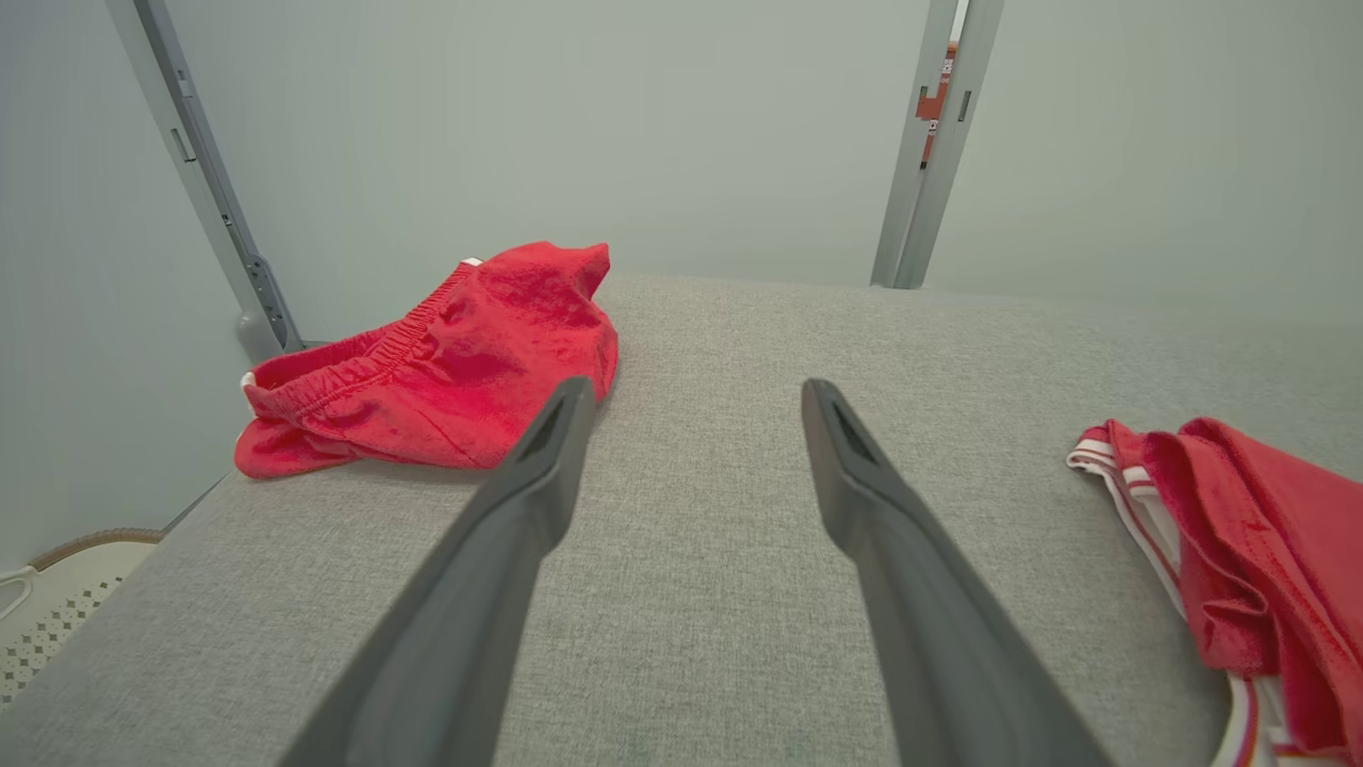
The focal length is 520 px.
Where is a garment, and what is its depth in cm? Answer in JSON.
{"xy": [423, 392], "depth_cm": 25.9}
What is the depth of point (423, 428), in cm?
23.6
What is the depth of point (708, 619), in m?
0.196
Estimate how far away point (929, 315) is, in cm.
40.1
